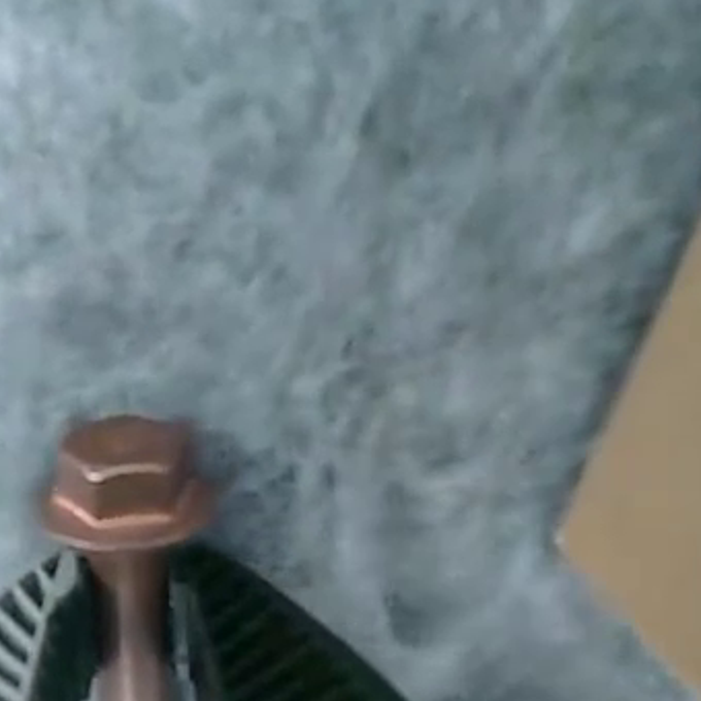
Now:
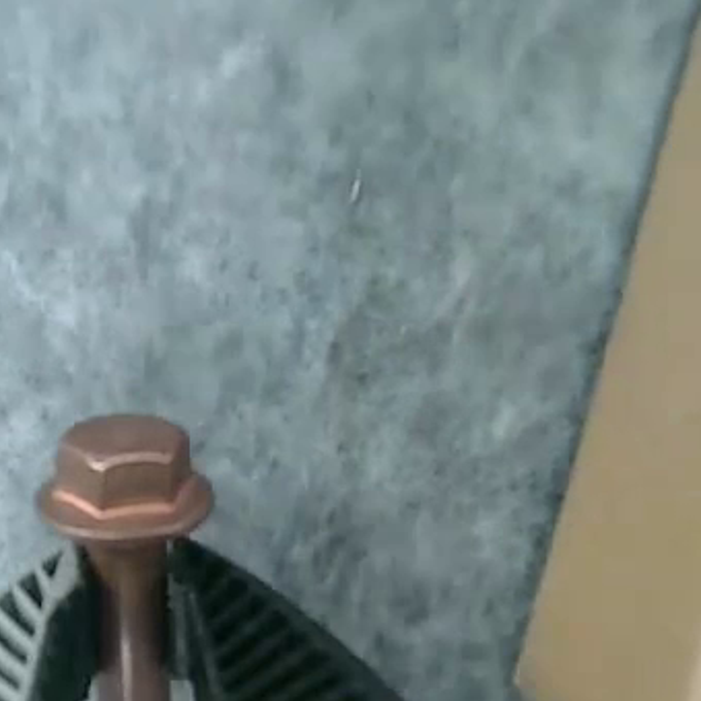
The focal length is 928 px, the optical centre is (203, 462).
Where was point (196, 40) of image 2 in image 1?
out of view
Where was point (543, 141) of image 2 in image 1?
out of view
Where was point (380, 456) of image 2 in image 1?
[413, 269]
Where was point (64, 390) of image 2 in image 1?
[7, 179]
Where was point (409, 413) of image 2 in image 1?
[456, 212]
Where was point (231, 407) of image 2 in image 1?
[225, 203]
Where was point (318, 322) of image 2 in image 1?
[344, 85]
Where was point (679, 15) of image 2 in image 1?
out of view
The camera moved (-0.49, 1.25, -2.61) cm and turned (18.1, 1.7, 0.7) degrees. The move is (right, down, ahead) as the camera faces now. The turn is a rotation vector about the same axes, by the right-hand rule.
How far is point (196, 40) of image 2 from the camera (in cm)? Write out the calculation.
In image 1: out of view, so can't triangulate
Depth by eye: about 12.8 cm
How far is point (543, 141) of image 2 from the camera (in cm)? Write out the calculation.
In image 1: out of view, so can't triangulate
Depth by eye: about 13.2 cm
